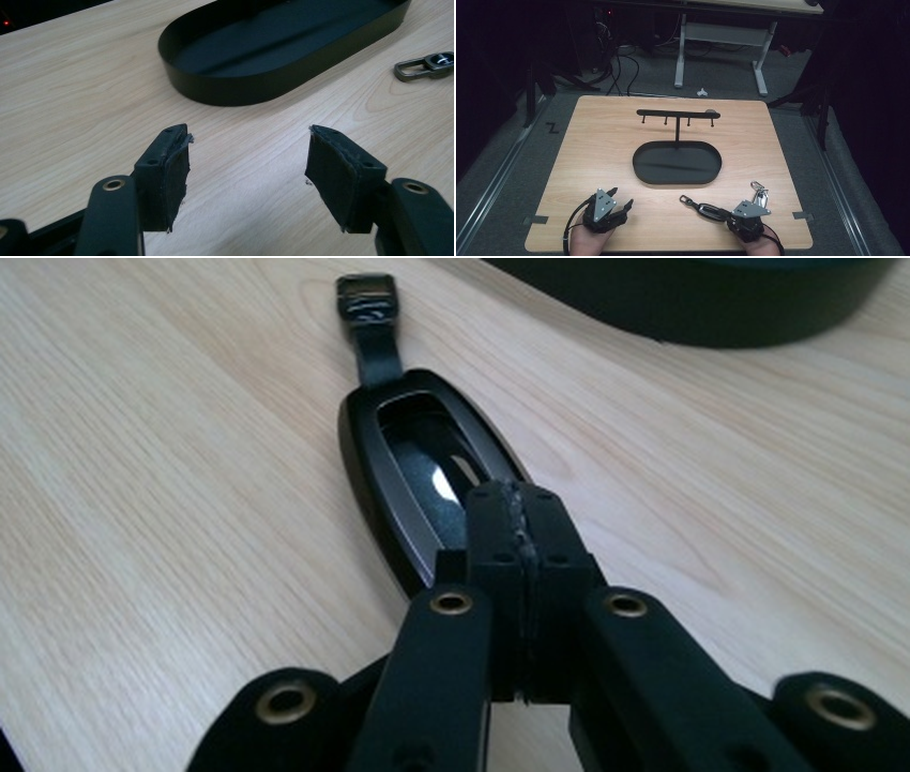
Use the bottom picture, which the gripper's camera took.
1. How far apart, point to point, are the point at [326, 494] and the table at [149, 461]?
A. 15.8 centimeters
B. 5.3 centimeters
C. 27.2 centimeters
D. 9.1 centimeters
B. 5.3 centimeters
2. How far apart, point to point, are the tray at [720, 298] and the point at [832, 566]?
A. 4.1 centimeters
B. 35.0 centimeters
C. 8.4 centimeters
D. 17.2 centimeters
C. 8.4 centimeters
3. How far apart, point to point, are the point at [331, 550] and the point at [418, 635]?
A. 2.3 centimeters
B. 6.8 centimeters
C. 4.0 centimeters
B. 6.8 centimeters
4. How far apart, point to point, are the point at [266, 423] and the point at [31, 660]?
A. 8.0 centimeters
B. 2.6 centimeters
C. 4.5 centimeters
A. 8.0 centimeters
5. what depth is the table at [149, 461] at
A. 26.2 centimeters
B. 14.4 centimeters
B. 14.4 centimeters
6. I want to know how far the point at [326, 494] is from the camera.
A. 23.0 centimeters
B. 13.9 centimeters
B. 13.9 centimeters
